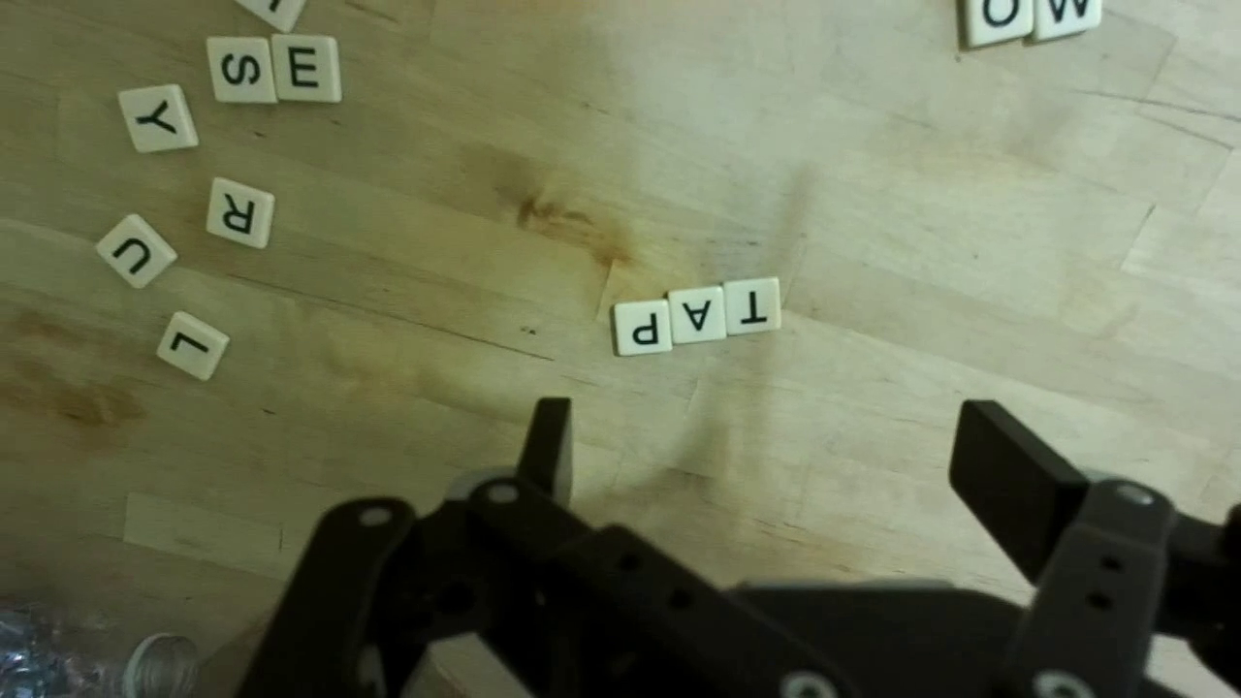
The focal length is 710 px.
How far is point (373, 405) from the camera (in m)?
0.258
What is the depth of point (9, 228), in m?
0.237
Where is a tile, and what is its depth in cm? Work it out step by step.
Pixel: (131, 248)
Opposite edges: (116, 271), (156, 231)
Span in pixels = √((156 - 116)² + (271 - 231)²) = 57 px
Physical span ≈ 2.0 cm
Depth = focal length · physical span / span in pixels = 710 · 2.0 / 57 = 24.9 cm
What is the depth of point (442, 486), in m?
0.269
